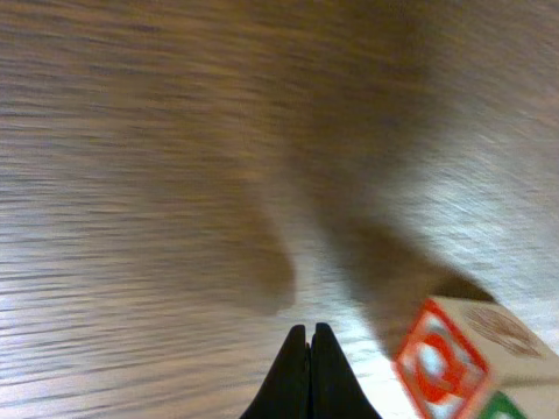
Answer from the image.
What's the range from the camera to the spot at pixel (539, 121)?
93 millimetres.
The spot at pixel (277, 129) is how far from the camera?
83 millimetres.
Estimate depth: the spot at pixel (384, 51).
79 millimetres.
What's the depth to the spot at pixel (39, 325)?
94 millimetres.
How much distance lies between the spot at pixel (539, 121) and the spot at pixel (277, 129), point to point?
69 millimetres.
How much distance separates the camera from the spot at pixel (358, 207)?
94 millimetres.
